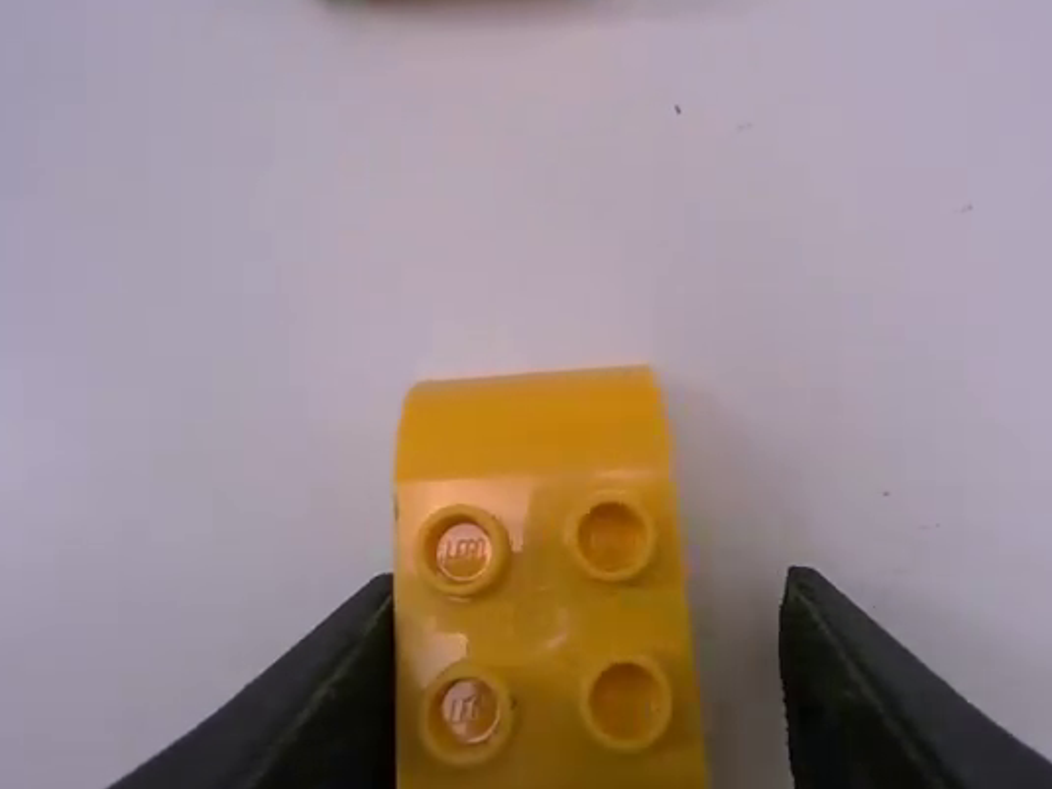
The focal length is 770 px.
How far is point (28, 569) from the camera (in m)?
0.102
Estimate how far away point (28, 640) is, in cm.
9.9
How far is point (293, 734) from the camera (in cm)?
6.2
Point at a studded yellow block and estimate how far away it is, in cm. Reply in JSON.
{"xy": [539, 579], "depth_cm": 7.9}
